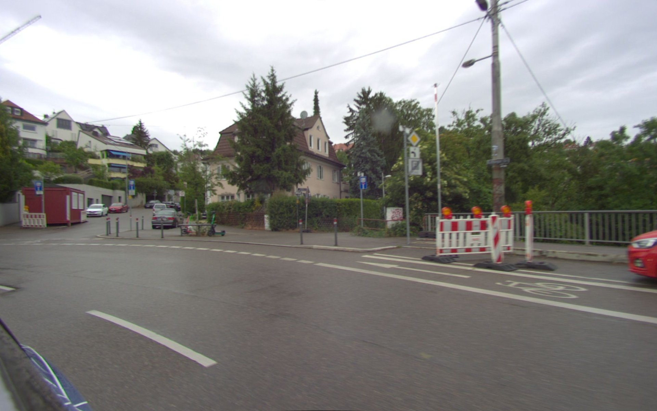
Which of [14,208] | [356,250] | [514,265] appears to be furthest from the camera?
[14,208]

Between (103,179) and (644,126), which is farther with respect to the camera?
(103,179)

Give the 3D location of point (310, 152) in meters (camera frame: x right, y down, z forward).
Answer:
(-1.37, -5.23, 35.18)

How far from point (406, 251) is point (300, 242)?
14.9 ft

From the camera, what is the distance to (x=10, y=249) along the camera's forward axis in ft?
43.1

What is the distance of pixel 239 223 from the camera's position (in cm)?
2604

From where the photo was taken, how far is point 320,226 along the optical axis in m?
23.9

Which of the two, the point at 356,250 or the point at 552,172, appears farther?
the point at 552,172

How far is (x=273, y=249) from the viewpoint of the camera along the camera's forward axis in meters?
11.8

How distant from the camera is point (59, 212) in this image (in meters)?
27.4

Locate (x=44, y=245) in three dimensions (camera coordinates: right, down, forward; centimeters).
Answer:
(-1167, 166, 1428)

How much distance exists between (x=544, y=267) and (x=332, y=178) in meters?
34.1

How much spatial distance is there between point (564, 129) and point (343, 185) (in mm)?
24073

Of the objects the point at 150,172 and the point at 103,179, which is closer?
the point at 103,179

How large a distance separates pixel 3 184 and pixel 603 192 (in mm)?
44905

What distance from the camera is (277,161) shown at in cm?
2625

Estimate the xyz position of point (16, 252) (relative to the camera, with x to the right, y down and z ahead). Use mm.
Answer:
(-11096, 1681, 12335)

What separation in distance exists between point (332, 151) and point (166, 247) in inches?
1264

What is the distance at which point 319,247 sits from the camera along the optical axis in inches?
457

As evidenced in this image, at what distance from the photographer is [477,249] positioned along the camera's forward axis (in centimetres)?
886

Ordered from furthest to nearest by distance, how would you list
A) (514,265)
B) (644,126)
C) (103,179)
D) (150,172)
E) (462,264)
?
1. (150,172)
2. (103,179)
3. (644,126)
4. (462,264)
5. (514,265)

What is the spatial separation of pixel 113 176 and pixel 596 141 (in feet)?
253

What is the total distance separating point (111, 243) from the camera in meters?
14.5
